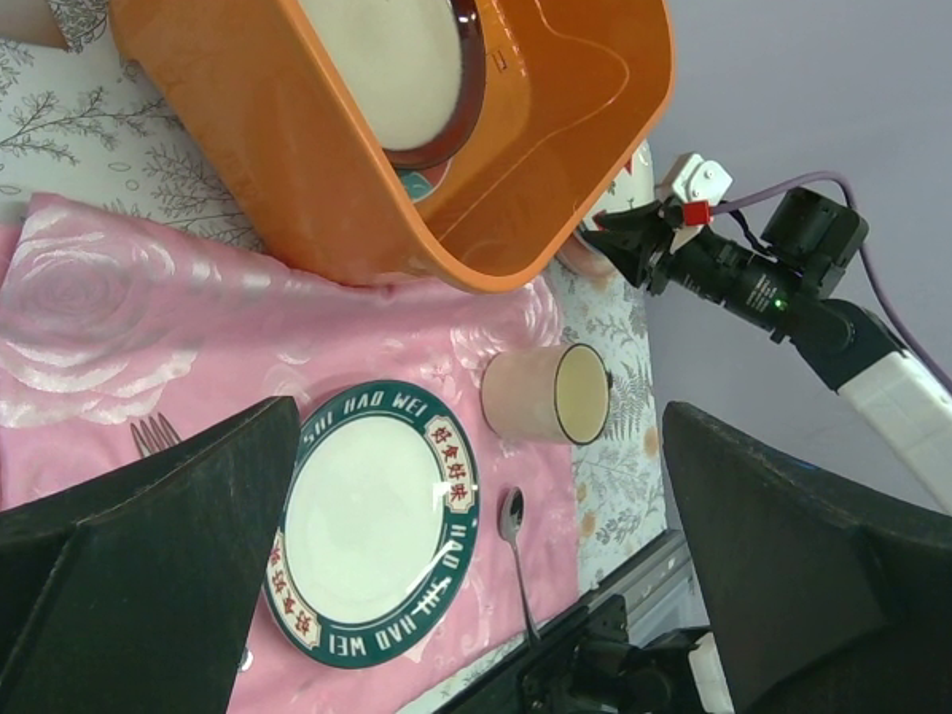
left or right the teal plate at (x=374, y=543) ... left
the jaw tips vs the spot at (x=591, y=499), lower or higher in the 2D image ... higher
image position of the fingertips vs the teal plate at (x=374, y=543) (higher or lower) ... higher
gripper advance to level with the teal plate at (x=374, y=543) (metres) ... 0.09
